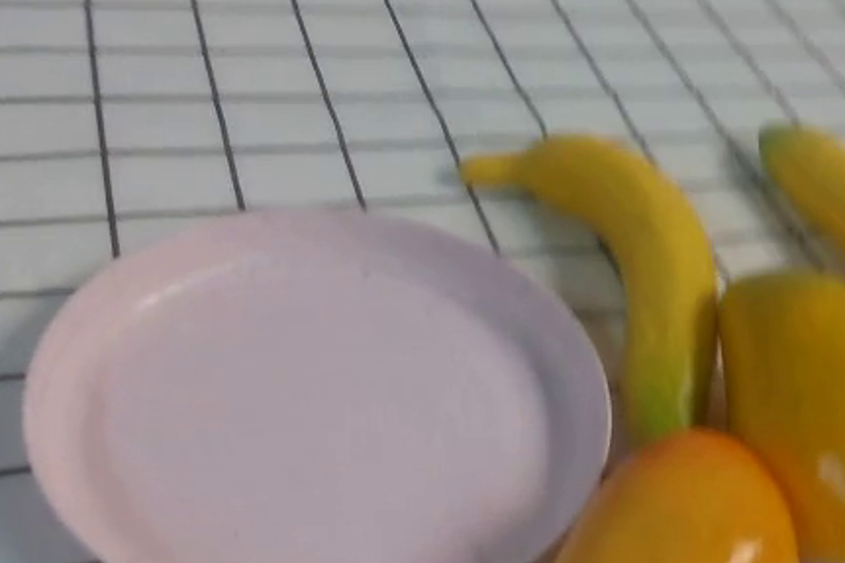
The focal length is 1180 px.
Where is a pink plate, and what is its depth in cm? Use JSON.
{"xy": [316, 422], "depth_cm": 39.4}
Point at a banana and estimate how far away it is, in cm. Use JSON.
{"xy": [583, 175], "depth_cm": 49.1}
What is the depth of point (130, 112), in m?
0.502
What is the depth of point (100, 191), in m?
0.462
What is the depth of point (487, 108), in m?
0.553
